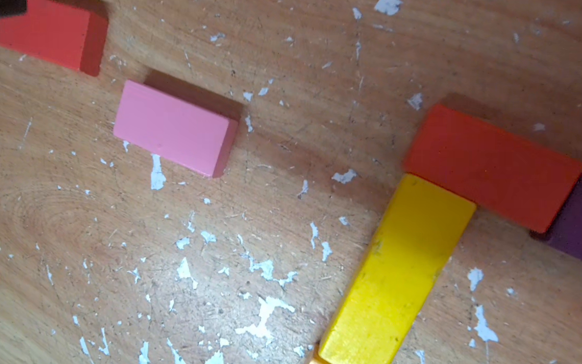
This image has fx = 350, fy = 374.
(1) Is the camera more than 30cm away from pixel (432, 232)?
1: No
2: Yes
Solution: 1
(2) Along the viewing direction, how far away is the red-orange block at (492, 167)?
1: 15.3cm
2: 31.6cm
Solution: 1
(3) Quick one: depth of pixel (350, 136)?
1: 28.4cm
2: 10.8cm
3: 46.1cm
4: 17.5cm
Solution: 4
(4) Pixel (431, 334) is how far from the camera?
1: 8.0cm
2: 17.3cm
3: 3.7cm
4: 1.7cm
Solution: 2
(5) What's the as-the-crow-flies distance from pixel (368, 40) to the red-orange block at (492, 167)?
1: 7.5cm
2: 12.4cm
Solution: 1
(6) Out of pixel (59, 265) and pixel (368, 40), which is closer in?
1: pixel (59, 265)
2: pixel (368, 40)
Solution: 2
